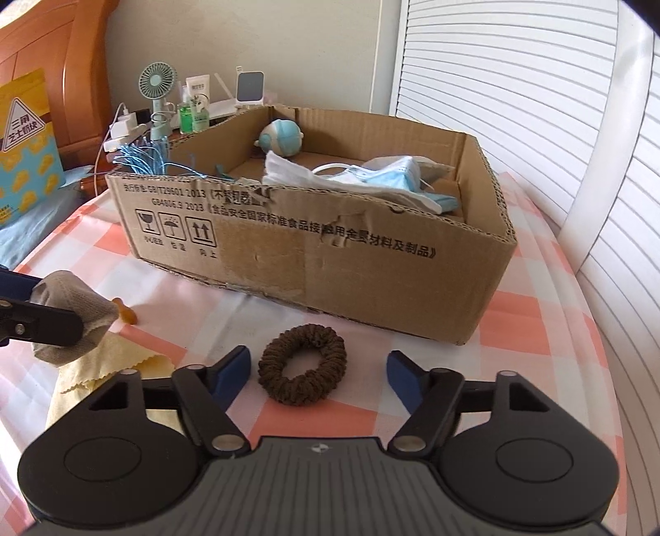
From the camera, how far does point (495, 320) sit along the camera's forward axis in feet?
0.603

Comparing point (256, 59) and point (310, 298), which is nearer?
point (310, 298)

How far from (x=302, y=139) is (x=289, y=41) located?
639mm

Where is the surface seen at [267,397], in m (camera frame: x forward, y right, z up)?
(0.148, -0.027, -0.058)

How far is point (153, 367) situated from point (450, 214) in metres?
0.257

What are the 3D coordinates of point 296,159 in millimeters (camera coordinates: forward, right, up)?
(343, -27, 146)

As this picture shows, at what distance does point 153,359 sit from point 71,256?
0.178 metres

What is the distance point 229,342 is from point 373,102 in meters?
0.943

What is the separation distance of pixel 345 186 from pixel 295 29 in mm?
894

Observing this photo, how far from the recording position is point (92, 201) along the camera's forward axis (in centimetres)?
30.0

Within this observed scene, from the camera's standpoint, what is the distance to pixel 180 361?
0.159 metres

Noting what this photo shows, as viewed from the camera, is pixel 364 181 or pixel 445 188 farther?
pixel 445 188

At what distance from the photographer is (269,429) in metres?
0.134

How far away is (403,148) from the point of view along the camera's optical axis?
1.073 feet

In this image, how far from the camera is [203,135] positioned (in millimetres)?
253

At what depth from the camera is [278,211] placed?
144 millimetres

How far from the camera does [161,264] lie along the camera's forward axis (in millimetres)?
210

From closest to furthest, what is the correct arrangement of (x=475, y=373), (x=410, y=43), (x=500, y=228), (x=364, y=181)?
(x=500, y=228)
(x=475, y=373)
(x=364, y=181)
(x=410, y=43)

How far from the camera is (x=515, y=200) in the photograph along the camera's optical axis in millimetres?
327

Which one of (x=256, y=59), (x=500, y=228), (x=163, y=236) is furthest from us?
(x=256, y=59)

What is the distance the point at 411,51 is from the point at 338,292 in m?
0.844

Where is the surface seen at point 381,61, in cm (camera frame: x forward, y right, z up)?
(75.3, 19.0, 68.3)

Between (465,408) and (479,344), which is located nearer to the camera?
(465,408)
